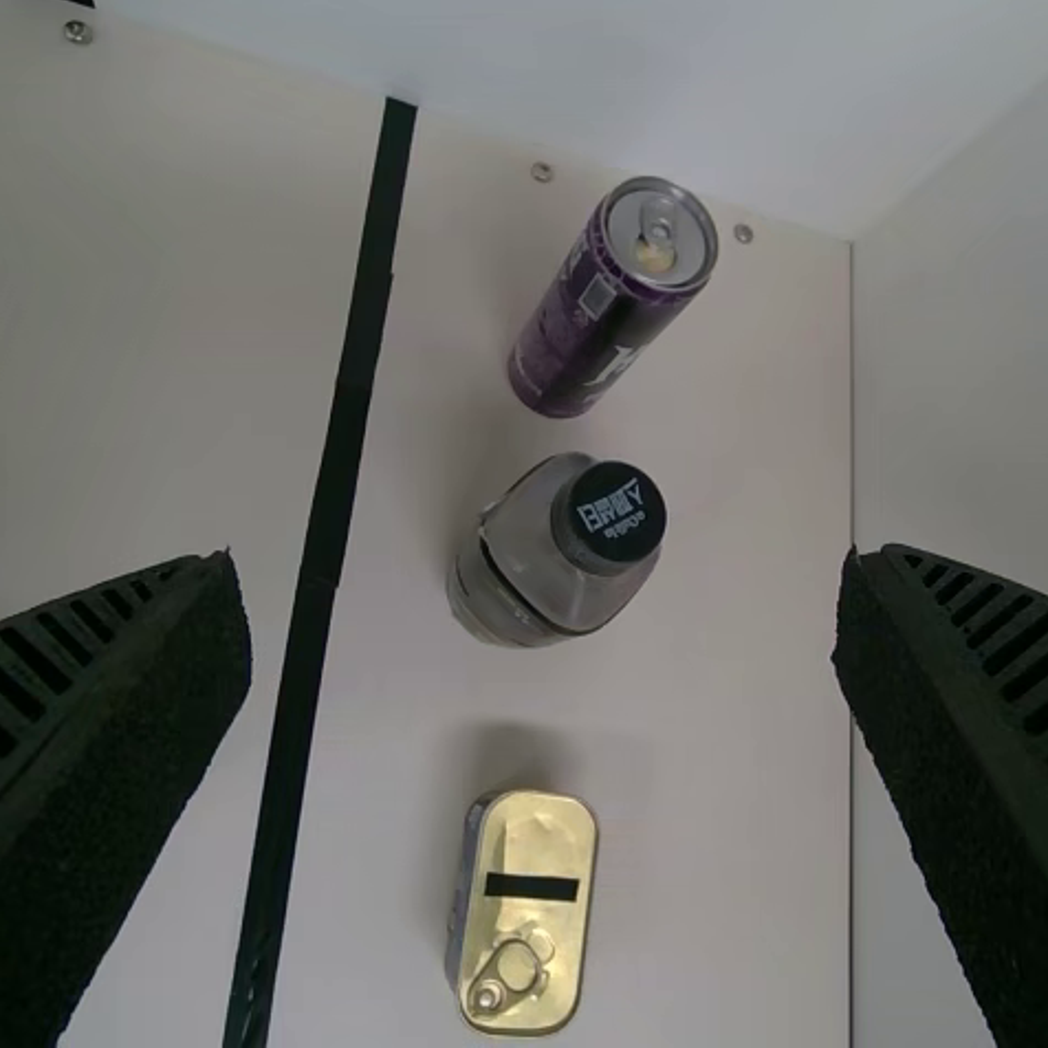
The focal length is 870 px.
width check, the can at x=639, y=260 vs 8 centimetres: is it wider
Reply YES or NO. NO.
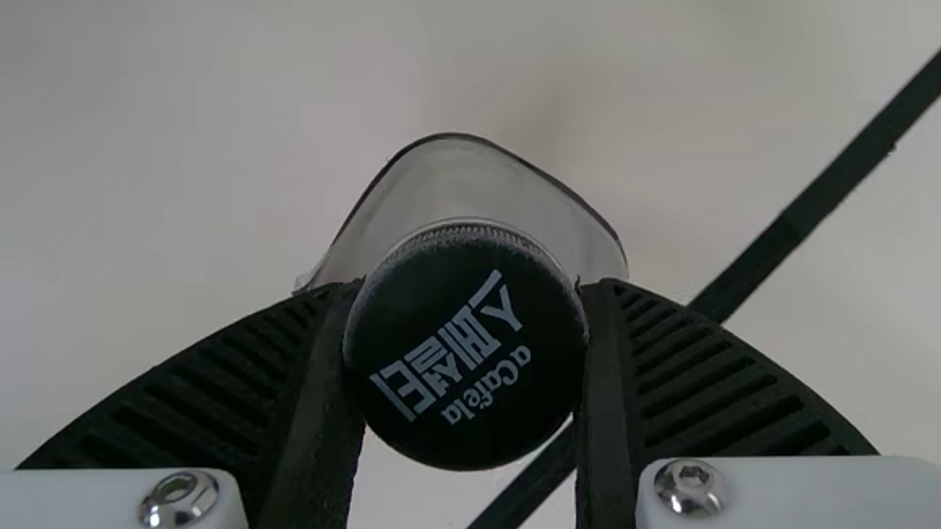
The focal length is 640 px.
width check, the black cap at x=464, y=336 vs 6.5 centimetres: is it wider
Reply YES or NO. NO.
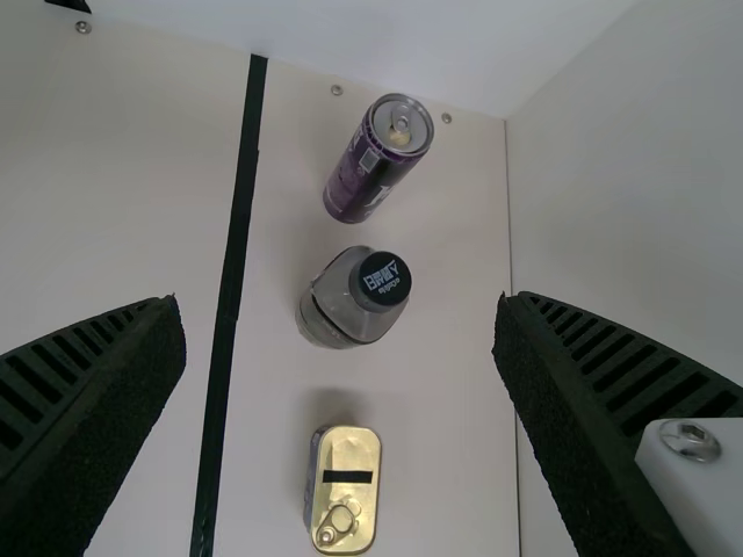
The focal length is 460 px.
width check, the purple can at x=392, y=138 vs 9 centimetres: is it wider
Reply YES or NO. NO.
